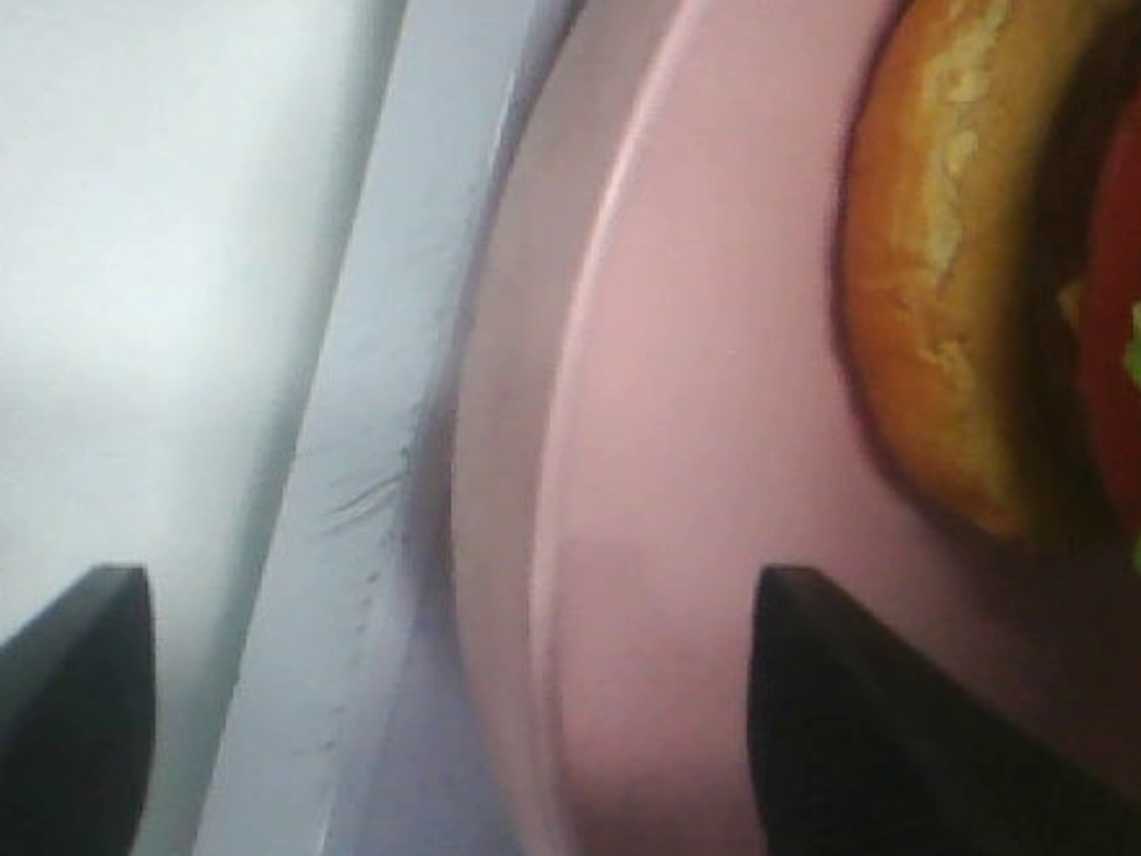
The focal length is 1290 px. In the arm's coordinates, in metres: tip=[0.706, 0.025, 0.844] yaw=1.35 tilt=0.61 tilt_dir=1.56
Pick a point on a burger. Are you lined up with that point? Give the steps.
Burger: pixel (976, 188)
Spot straight below the gripper: (99, 402)
Offset right in the image: about 0.114 m
Offset up in the image: about 0.032 m
Image right, in the arm's axes = (cos(yaw), sin(yaw)) = (cos(1.35), sin(1.35)) = (0.219, 0.976)
Image up, in the arm's axes = (-sin(yaw), cos(yaw)) = (-0.976, 0.219)
Move = offset right * image right + offset up * image up = 0.114 * (0.219, 0.976) + 0.032 * (-0.976, 0.219) = (-0.006, 0.118) m
Goal = tip + move = (0.706, 0.025) + (-0.006, 0.118) = (0.700, 0.143) m
Length of the move = sqrt((-0.006)^2 + 0.118^2) = 0.118 m
Lined up (within 0.02 m)? 0.118 >= 0.02, so no
